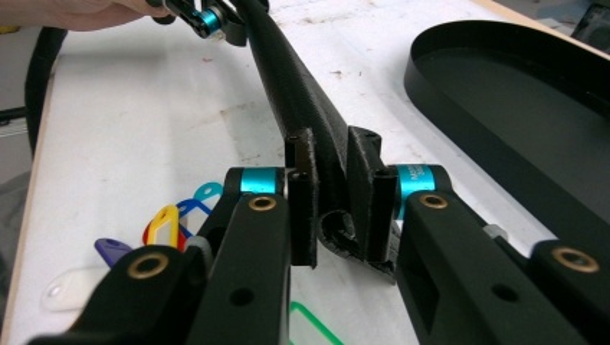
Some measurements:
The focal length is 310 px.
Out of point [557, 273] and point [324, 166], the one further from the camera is point [324, 166].
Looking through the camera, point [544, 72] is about 30.1cm away.
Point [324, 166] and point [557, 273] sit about 7.1cm from each other.
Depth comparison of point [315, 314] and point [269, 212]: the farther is point [315, 314].
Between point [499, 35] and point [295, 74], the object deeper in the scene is point [499, 35].
